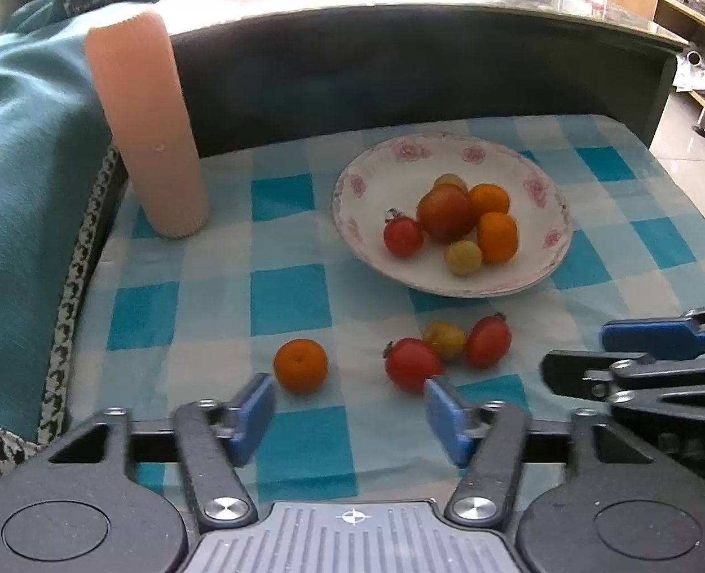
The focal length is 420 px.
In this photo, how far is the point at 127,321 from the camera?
0.933 ft

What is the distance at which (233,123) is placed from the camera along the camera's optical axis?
384mm

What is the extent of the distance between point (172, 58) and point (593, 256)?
35.6 centimetres

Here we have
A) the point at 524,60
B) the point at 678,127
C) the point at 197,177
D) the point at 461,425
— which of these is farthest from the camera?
the point at 678,127

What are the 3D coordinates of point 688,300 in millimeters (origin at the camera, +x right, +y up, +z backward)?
(283, -12, -272)

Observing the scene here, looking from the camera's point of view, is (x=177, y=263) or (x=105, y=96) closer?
(x=105, y=96)

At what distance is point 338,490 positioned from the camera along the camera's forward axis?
0.701 ft

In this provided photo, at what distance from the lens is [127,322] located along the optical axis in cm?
28.4

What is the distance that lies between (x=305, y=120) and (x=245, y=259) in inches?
6.53

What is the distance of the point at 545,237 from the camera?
0.299 metres

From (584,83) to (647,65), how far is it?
0.102 m

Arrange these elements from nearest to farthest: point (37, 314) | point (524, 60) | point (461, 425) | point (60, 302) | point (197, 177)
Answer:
point (461, 425) < point (37, 314) < point (60, 302) < point (197, 177) < point (524, 60)

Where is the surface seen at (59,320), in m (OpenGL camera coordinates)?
(-0.207, -0.024, -0.245)

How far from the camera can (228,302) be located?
29.6 cm

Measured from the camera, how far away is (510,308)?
28.4cm

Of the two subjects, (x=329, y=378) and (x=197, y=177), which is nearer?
(x=329, y=378)

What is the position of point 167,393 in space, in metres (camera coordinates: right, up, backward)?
(-0.120, -0.070, -0.250)

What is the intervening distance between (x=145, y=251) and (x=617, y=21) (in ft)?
1.758

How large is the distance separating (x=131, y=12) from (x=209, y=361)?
0.241 metres

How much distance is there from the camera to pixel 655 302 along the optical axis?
276 mm

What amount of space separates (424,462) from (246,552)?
0.627ft

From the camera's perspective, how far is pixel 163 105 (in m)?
0.250

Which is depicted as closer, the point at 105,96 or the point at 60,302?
the point at 105,96
